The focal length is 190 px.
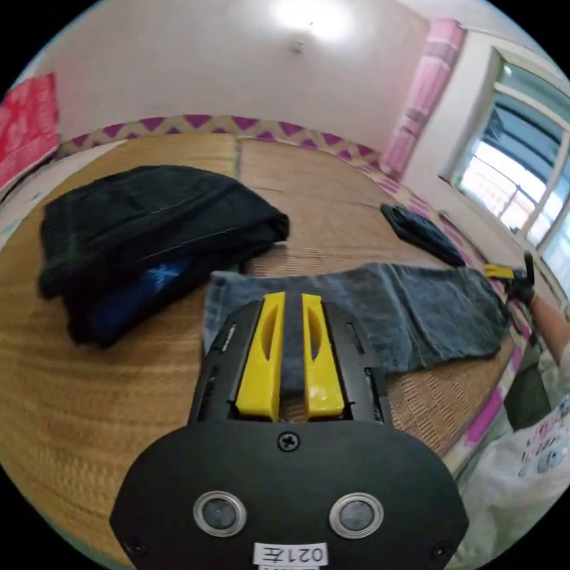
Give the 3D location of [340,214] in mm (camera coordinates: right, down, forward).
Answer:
(173, -223, 575)

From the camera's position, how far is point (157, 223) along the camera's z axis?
0.19 metres

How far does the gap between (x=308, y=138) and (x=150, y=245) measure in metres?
1.85

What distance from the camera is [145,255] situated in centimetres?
18.2

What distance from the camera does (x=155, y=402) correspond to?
6.23 inches

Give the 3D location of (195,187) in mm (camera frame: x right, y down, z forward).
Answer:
(-154, -167, 292)

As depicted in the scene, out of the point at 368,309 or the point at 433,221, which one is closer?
the point at 368,309

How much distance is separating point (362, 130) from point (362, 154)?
259mm

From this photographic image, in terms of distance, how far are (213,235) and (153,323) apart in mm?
140

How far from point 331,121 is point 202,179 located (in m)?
1.75

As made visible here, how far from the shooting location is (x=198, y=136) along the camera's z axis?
115.6 centimetres

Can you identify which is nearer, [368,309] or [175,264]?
[175,264]

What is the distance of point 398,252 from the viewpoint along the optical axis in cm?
50.2

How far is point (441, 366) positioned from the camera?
10.76 inches

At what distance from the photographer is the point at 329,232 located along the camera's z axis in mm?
480

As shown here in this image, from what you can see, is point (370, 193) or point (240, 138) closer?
point (370, 193)

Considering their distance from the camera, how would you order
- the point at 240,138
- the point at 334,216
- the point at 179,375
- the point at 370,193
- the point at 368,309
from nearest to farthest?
the point at 179,375
the point at 368,309
the point at 334,216
the point at 370,193
the point at 240,138

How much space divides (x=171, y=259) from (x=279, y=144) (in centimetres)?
155.2

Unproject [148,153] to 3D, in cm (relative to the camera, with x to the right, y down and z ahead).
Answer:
(-75.6, -72.5, 77.7)

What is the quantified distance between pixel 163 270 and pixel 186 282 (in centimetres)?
4.1

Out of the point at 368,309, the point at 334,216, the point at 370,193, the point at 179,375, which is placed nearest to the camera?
the point at 179,375

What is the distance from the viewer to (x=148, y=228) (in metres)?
0.18

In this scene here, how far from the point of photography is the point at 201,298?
0.854ft
